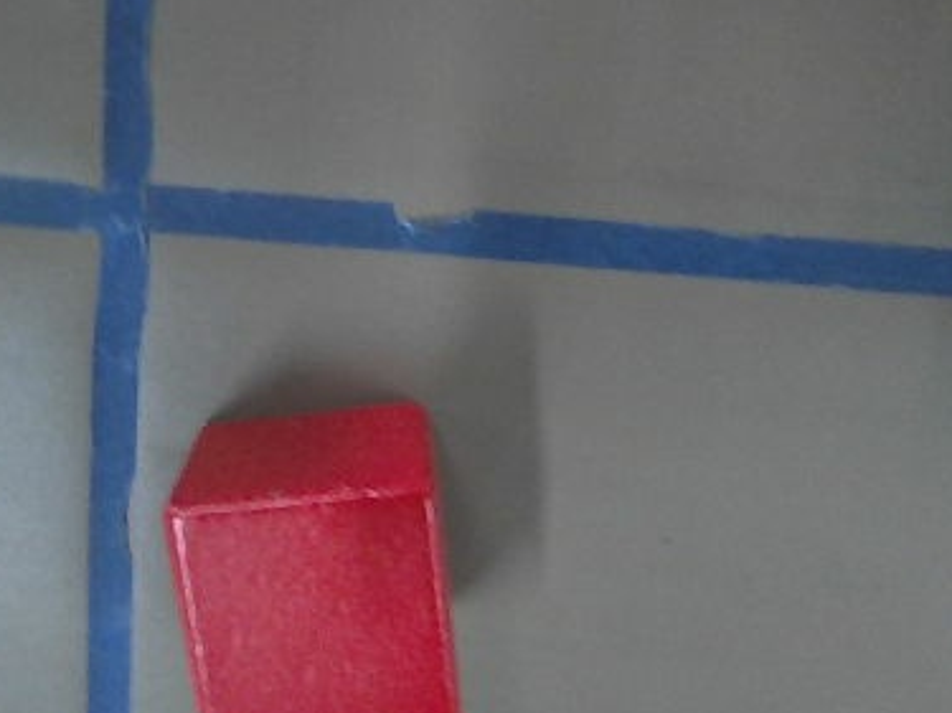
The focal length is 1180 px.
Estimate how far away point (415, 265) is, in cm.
24.3
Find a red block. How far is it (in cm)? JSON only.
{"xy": [303, 523], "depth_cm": 20.8}
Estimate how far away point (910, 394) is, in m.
0.25
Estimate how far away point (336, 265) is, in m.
0.24
